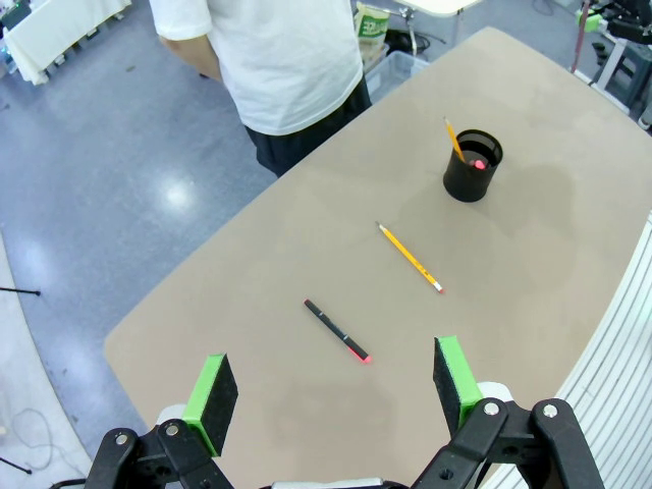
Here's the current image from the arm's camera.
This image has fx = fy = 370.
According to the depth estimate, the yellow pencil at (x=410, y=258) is 582 millimetres from the camera.
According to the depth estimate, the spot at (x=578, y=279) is 539 millimetres from the camera.
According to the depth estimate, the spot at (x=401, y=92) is 733 millimetres from the camera.
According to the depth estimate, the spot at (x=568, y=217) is 587 millimetres from the camera.
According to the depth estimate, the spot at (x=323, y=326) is 556 millimetres from the camera.
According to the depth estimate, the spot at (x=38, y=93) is 2522 millimetres from the camera.
